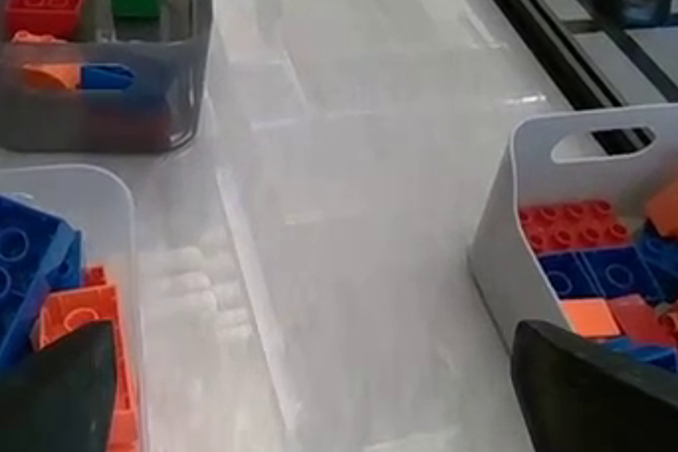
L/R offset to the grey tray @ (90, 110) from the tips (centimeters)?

Left: 10.1 centimeters.

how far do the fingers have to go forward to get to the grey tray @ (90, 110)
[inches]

10.6 inches.

